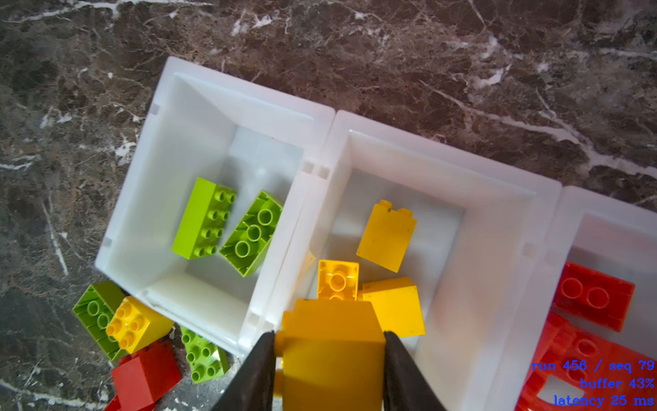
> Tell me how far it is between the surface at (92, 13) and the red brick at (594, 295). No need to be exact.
About 0.53 m.
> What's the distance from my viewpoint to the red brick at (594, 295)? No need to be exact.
About 0.15 m.
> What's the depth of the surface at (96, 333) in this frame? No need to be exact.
About 0.22 m.
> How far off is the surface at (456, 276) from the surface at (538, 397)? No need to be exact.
About 0.08 m.
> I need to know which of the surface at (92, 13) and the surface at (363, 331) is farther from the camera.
The surface at (92, 13).
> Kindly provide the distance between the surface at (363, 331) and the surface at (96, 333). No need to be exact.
About 0.27 m.
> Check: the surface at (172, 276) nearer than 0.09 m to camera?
No.
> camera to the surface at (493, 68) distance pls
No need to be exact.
About 0.19 m.
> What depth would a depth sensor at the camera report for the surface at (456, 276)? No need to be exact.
About 0.17 m.
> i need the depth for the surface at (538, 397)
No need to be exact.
About 0.14 m.
